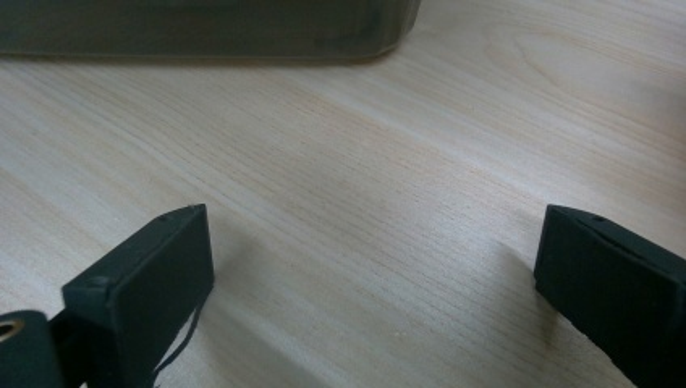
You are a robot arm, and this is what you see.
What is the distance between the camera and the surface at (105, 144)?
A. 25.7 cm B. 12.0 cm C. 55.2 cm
B.

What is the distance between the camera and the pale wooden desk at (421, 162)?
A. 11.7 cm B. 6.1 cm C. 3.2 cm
A.

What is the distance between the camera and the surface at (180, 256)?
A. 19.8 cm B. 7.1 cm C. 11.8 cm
B.

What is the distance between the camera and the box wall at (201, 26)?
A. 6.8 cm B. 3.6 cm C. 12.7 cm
C.

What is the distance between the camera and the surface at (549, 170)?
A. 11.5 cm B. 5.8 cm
A.

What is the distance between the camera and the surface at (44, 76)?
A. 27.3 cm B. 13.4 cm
B.

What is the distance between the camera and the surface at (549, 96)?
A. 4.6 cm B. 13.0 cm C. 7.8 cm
B.

